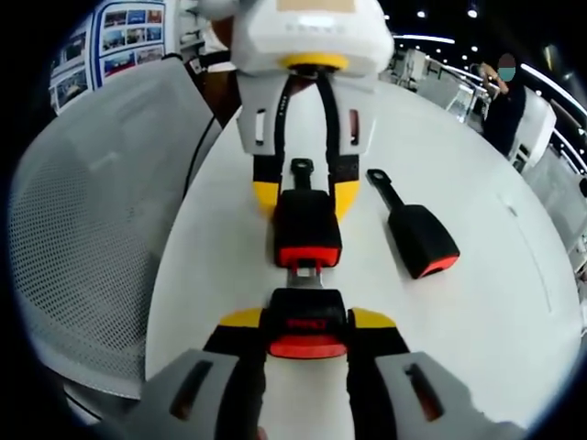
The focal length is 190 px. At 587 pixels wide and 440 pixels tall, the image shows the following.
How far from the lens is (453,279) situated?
146 millimetres

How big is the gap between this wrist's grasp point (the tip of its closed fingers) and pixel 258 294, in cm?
3.9

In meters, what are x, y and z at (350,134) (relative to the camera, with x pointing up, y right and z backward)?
(0.065, 0.036, -0.124)

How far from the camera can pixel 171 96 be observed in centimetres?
20.2

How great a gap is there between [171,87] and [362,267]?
1.197 ft

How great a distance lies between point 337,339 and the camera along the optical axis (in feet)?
0.325

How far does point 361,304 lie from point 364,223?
84 mm

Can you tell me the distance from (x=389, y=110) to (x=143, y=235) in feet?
2.195

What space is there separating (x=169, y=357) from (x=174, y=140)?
0.267 metres

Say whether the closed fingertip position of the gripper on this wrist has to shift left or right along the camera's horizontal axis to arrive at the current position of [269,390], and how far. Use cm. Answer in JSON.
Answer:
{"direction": "left", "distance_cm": 2.5}

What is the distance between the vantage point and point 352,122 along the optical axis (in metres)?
0.120

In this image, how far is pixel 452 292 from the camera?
0.137 metres

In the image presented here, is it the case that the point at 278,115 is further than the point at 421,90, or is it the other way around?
the point at 421,90

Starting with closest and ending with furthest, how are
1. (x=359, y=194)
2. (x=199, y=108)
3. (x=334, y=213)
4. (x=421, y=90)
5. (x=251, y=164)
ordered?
(x=334, y=213) < (x=359, y=194) < (x=251, y=164) < (x=199, y=108) < (x=421, y=90)

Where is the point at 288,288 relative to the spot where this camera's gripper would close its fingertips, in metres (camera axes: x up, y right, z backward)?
(0.019, -0.012, -0.001)

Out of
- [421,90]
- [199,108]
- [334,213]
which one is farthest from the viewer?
[421,90]

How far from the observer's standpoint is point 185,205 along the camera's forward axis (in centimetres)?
19.5

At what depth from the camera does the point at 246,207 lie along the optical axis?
0.641ft

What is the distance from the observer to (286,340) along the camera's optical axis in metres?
0.099

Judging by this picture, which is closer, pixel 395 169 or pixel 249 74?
pixel 249 74

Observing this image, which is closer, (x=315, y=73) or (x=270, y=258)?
(x=315, y=73)

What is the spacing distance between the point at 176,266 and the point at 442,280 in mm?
250

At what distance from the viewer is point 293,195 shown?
0.170 metres

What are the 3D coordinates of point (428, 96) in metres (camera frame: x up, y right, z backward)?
(1.040, 1.040, -1.046)

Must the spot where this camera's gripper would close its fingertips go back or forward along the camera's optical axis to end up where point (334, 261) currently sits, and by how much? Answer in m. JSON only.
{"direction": "forward", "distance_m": 0.021}

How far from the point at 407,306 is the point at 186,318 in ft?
0.584

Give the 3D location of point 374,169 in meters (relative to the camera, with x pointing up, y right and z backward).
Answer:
(0.076, 0.101, -0.242)
